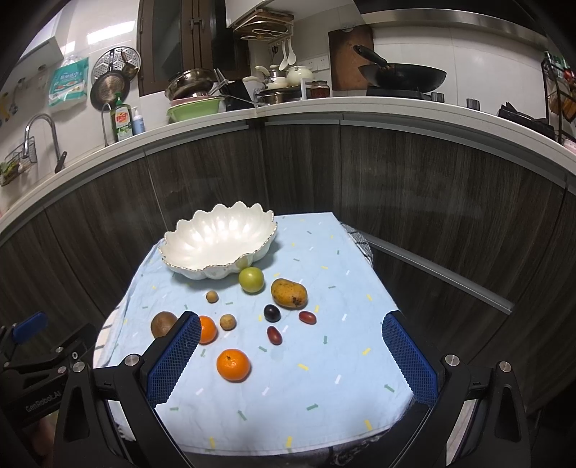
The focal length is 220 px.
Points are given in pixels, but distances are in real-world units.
range point <325, 83> to point <343, 64>:
15.8 centimeters
3D dist point <291, 426> to point <434, 360>:
22.7 centimeters
point <428, 303> observed depth:
54.1 centimeters
sensor-to-point <343, 64> distance:
83.1 centimeters
point <434, 360> z-depth:
6.2 centimeters
point <358, 324> z distance from camera:
32.5 centimeters
point <443, 292> depth estimate:
49.0 centimeters
point <291, 426> depth:
20.3 centimeters
